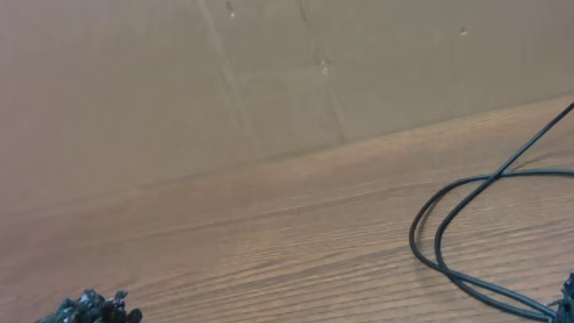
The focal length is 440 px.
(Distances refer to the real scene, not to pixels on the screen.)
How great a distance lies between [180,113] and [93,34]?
0.17m

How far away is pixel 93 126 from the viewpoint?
78.1 cm

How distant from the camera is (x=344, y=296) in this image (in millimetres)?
372

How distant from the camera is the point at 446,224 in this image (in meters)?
0.40

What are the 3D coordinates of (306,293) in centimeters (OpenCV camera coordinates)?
(1.8, 11.7, 39.3)

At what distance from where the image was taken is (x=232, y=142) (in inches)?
28.18

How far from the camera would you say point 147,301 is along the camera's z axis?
479 mm

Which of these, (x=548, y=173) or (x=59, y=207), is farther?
(x=59, y=207)

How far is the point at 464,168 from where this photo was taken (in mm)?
474

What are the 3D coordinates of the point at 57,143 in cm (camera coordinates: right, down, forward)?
(-39.7, -3.1, 82.3)

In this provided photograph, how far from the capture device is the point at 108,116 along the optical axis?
762 millimetres

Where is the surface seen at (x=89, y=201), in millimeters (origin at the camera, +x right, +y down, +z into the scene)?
(-355, 71, 848)

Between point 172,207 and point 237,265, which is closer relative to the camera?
point 237,265

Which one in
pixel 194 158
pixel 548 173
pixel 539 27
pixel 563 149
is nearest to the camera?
pixel 548 173

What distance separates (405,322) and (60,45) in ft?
2.19

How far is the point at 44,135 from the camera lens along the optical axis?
82.3cm

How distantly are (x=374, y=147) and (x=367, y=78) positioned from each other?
0.10 m

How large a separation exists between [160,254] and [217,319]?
17.9 centimetres

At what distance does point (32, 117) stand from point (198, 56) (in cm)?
35.0

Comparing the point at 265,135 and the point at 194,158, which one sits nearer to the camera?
the point at 265,135

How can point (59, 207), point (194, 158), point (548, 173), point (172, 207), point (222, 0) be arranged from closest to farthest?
point (548, 173) → point (222, 0) → point (172, 207) → point (194, 158) → point (59, 207)

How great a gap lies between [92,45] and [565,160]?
66.9 centimetres

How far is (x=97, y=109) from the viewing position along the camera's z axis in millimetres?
763
